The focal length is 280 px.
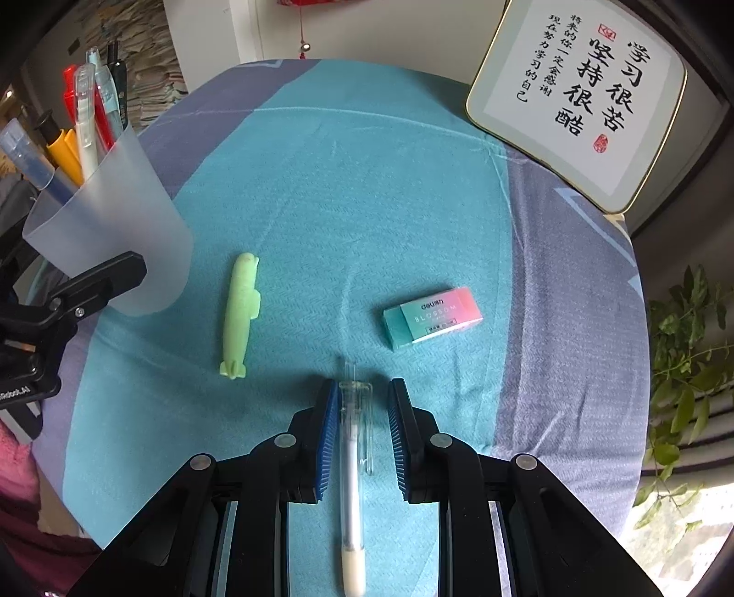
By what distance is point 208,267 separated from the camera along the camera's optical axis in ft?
0.492

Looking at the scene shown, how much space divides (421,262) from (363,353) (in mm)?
62

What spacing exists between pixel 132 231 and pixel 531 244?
0.234 meters

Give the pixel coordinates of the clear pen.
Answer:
(352, 464)

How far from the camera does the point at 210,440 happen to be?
0.373 ft

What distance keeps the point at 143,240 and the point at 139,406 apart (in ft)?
0.298

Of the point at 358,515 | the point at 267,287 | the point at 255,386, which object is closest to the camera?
the point at 358,515

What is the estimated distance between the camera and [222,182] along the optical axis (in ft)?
0.586

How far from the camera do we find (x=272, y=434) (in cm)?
11.7

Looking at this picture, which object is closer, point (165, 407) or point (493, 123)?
point (165, 407)

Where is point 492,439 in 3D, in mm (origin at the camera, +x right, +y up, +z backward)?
(63, -62, -119)

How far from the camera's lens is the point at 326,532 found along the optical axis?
0.330ft

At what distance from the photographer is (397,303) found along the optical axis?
5.75 inches

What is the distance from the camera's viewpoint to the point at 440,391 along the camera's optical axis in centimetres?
12.9

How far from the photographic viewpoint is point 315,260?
154 millimetres

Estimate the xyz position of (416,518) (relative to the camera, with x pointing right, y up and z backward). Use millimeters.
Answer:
(24, -95, -105)

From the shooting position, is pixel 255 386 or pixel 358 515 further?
pixel 255 386

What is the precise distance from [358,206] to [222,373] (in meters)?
0.126
